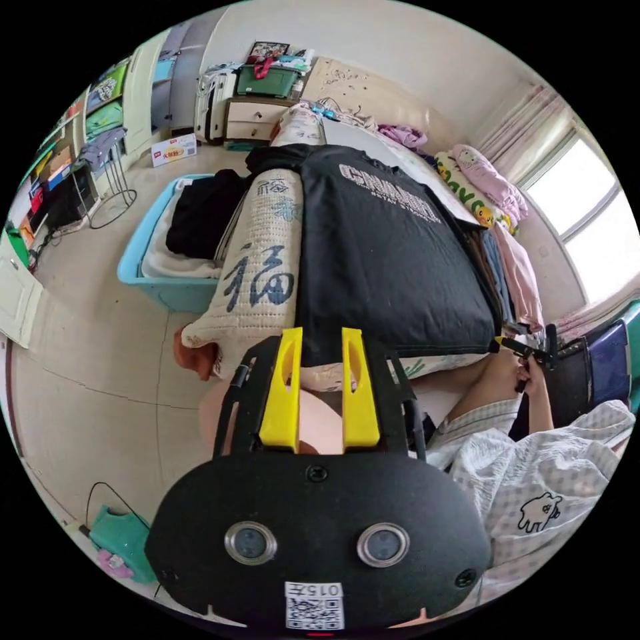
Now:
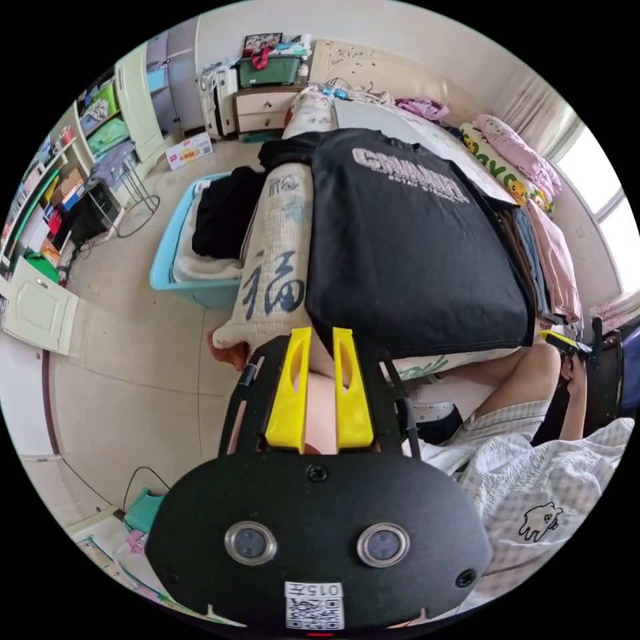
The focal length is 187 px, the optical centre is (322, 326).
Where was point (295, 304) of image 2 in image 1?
[284, 296]
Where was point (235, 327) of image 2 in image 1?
[213, 319]
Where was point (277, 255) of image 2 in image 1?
[265, 248]
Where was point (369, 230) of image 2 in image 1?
[356, 235]
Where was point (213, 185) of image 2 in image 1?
[194, 184]
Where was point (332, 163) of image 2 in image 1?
[320, 173]
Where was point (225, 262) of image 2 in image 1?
[198, 261]
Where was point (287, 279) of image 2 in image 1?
[276, 272]
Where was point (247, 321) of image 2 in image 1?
[228, 313]
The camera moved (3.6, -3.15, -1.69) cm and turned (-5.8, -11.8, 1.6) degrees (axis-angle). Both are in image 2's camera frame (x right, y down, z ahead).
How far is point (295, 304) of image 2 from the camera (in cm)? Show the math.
Same point in image 1: (284, 296)
Lens distortion: small
Without the rotation = (284, 296) rotated by (5.8, 11.8, -1.6) degrees = (322, 278)
Parallax in x = 322 - 295 = 27 px
Pixels from centre = 322 - 322 = 0 px
Depth = (focal length * move right - pixels from centre * move ahead) / parallax = (187 * 3.6 - 0 * (-1.69)) / 27 = (673.2 - 0) / 27 = 673.2 / 27 = 24.9 cm
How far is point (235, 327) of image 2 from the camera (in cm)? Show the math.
Same point in image 1: (213, 319)
Lens distortion: too large to triangulate
Depth ≈ 27.9 cm
